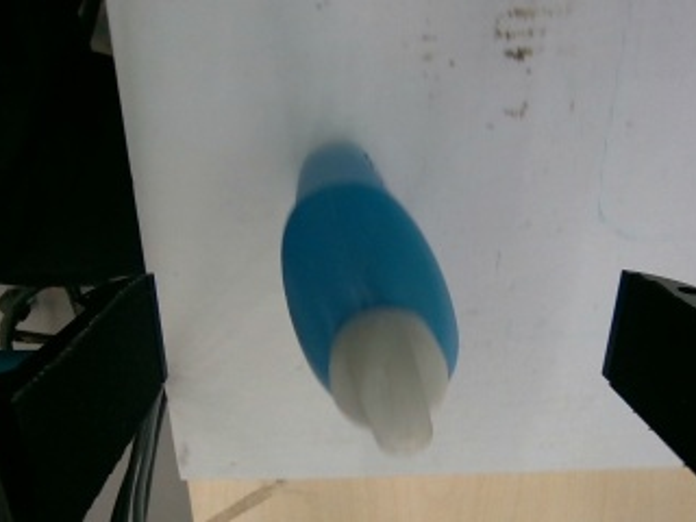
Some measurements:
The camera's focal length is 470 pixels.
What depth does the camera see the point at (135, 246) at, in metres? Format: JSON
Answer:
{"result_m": 0.418}
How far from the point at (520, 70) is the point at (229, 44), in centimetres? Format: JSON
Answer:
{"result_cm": 17.4}
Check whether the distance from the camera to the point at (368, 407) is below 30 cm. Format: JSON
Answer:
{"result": true}
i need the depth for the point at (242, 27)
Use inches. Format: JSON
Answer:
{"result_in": 10.6}
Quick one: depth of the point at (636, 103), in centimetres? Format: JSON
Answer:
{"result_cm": 29.6}
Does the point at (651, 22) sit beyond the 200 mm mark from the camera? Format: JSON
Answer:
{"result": true}
